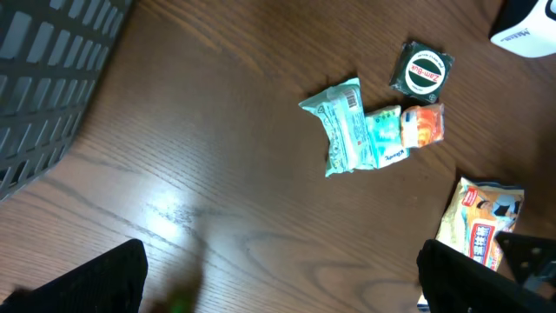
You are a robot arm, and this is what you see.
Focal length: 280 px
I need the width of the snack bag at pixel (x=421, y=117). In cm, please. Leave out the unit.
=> 5.8
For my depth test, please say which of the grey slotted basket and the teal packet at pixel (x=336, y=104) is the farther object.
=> teal packet
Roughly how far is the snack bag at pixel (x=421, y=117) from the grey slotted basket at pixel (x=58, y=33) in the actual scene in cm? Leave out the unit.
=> 37.5
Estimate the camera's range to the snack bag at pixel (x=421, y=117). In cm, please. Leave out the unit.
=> 35.6
